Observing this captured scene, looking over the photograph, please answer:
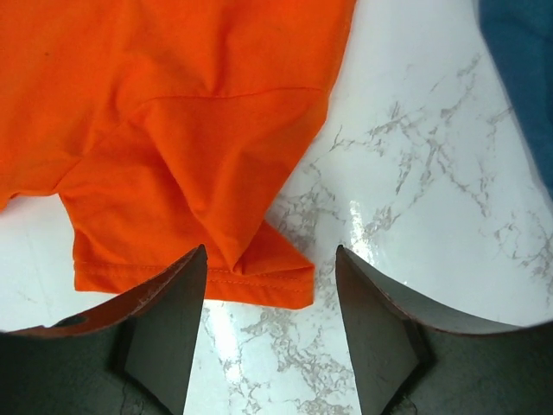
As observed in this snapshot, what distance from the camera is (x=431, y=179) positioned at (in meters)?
0.200

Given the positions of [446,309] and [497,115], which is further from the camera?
[497,115]

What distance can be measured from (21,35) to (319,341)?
0.272 m

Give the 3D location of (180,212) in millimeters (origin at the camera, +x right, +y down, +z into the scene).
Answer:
(-58, 2, 207)

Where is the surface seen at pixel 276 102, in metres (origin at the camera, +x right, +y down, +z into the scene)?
(0.001, -0.059, 0.189)

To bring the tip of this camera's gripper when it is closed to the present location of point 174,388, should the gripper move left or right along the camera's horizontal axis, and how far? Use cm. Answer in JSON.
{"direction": "left", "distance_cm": 2.8}

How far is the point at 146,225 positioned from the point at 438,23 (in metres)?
0.212

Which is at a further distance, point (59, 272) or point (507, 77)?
point (59, 272)

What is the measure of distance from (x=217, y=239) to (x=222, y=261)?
0.076ft

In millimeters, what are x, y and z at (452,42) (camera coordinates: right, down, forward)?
(103, -96, 194)

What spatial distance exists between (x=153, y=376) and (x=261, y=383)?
15.3 centimetres

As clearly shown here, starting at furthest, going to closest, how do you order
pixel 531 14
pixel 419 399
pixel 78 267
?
pixel 78 267 > pixel 531 14 > pixel 419 399

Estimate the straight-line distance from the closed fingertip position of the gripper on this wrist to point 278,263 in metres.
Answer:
0.044

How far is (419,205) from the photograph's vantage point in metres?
0.201

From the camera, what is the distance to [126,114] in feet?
0.665

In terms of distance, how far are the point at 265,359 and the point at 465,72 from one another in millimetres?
212

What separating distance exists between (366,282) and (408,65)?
152mm

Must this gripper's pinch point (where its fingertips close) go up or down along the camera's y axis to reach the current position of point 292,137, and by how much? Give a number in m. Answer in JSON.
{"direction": "up", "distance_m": 0.060}

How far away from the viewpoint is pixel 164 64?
0.194 metres

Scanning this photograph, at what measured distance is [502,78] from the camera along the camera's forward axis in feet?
0.628

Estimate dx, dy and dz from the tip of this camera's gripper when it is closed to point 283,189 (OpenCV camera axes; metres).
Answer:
(0.007, -0.032, 0.060)

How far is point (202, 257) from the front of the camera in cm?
13.7

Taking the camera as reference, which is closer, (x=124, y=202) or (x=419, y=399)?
(x=419, y=399)

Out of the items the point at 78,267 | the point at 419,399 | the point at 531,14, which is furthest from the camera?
the point at 78,267

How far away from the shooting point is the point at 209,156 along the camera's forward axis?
195mm

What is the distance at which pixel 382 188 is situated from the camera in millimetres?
203

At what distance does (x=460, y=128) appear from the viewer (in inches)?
7.73
